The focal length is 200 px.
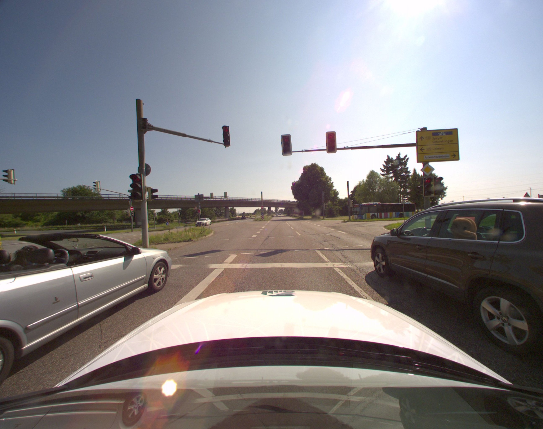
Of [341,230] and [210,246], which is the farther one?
[341,230]

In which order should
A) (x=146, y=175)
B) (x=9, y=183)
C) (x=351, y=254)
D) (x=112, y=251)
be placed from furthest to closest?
(x=9, y=183) > (x=146, y=175) > (x=351, y=254) > (x=112, y=251)

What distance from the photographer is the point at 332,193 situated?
51710 mm

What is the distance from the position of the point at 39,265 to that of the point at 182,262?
13.8ft

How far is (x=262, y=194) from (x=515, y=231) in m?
43.4

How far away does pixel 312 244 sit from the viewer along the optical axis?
9.83 meters

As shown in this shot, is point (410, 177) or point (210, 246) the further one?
point (410, 177)

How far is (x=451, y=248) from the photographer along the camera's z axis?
116 inches

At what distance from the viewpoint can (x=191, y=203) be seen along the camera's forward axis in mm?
61713

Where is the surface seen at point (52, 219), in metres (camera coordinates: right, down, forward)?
(-81.09, 2.23, 73.90)

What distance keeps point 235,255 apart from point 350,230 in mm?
12123

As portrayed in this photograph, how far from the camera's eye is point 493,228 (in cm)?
244

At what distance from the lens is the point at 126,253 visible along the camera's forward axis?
3629mm

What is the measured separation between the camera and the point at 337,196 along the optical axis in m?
53.1

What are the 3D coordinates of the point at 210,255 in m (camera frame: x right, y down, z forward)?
(-2.49, 1.58, 7.77)

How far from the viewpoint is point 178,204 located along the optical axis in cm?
5857

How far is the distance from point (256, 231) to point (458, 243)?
16.0 m

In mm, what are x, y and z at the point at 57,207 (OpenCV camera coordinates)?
(-43755, -1070, 40726)

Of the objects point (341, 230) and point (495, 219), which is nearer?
point (495, 219)

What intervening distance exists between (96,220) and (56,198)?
152 ft

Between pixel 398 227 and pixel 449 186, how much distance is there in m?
80.5

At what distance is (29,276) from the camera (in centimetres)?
213

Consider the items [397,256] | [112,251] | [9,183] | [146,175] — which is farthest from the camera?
[9,183]
